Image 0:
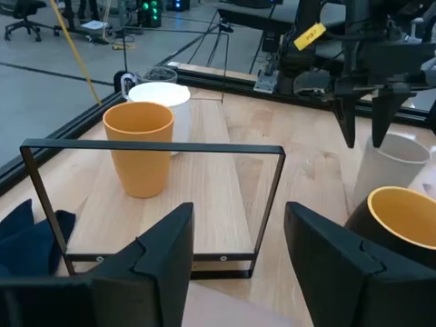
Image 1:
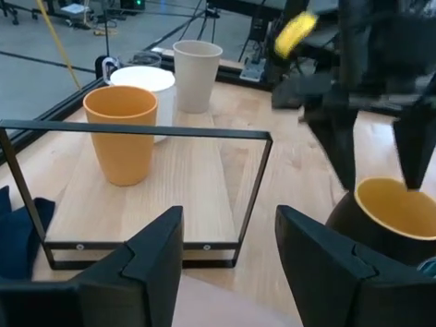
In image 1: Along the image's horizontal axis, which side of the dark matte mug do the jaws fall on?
Left

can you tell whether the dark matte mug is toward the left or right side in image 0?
Right

